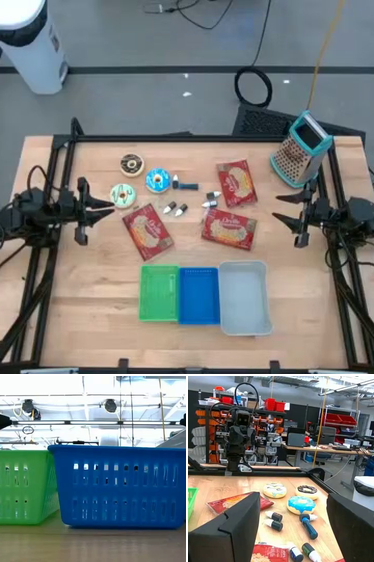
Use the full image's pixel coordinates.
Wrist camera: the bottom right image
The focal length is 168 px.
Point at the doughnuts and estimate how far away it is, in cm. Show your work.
Position in the image: (302, 504)
Endpoints: (287, 505), (315, 505)
Size in pixels = 315 − 287 = 28 px
True size ≈ 8.0 cm
Depth = focal length × true size / size in pixels = 168 × 8.0 / 28 = 48.0 cm
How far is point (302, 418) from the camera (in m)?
4.951
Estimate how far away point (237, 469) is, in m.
0.744
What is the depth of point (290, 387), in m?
5.049
